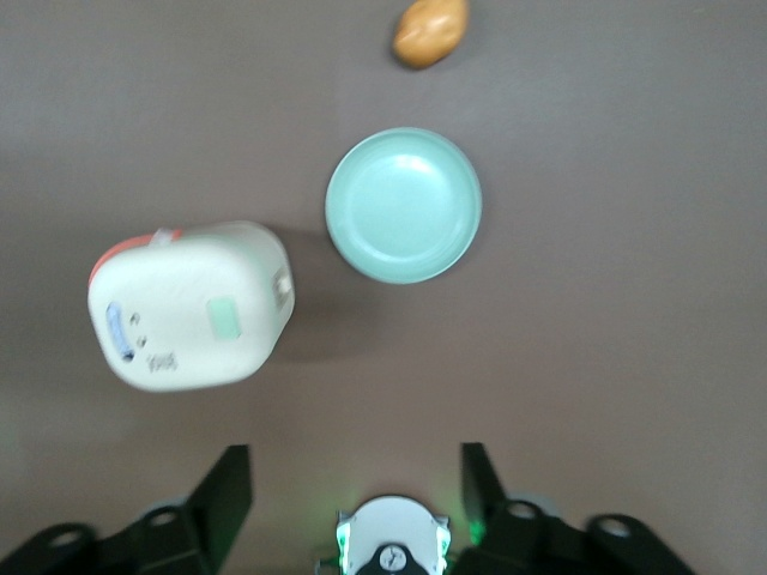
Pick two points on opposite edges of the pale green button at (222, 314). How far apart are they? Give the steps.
Actual span ≈ 4.5 cm
Edges: (219, 299), (228, 340)
Span in pixels = √((228 - 219)² + (340 - 299)²) = 42 px
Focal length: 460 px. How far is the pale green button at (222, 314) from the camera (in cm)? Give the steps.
Depth = focal length · actual span / span in pixels = 460 · 4.5 / 42 = 49.3 cm
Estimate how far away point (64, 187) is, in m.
0.623
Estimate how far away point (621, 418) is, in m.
0.704
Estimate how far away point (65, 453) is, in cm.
74.5
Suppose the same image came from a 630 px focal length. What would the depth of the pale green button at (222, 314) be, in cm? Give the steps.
Depth = focal length · actual span / span in pixels = 630 · 4.5 / 42 = 67.5 cm
